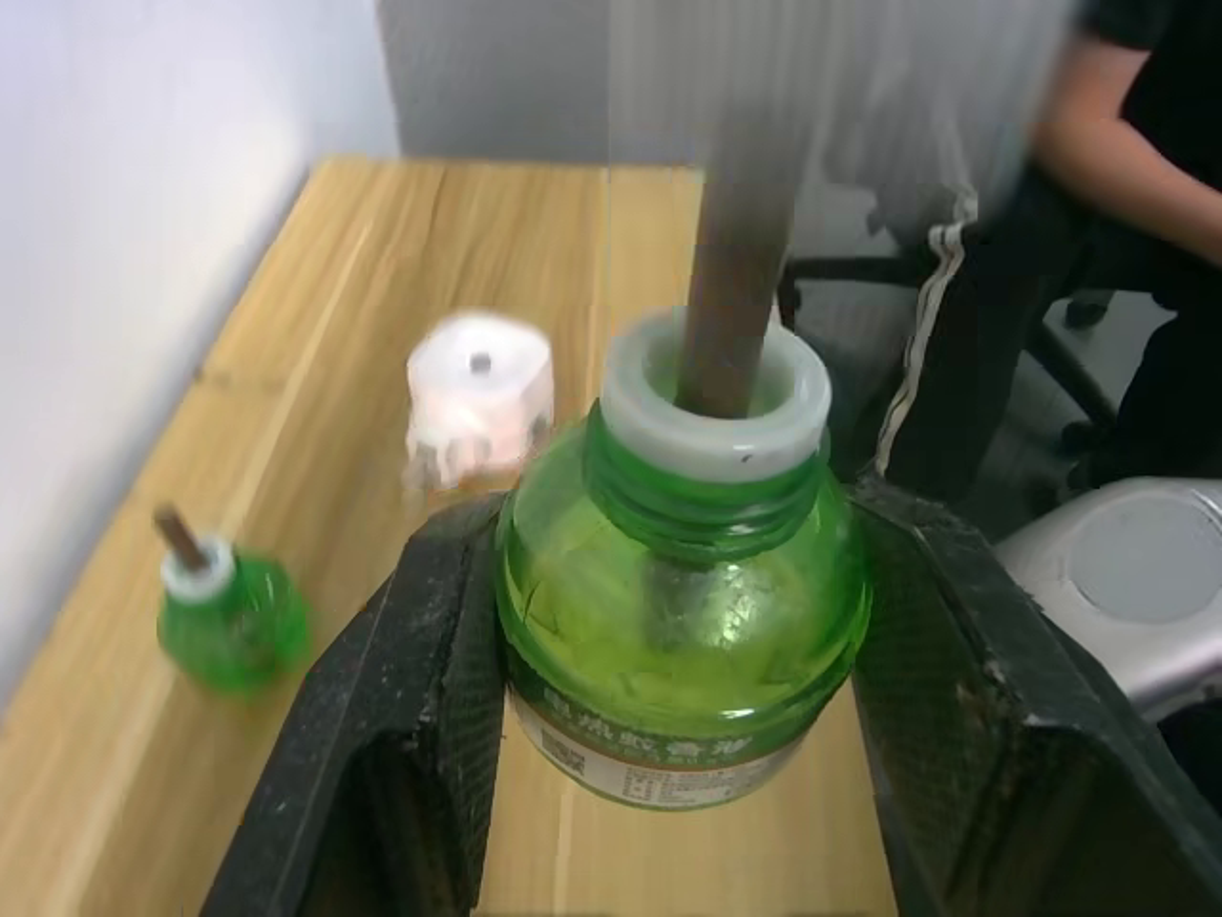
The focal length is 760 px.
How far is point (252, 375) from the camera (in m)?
0.361
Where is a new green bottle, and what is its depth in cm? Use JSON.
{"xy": [671, 648], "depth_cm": 7.2}
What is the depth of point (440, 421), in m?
0.308
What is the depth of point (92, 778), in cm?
23.5
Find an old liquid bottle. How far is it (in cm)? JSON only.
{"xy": [228, 616], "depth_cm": 24.8}
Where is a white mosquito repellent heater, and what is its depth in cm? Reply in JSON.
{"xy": [478, 390], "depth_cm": 30.9}
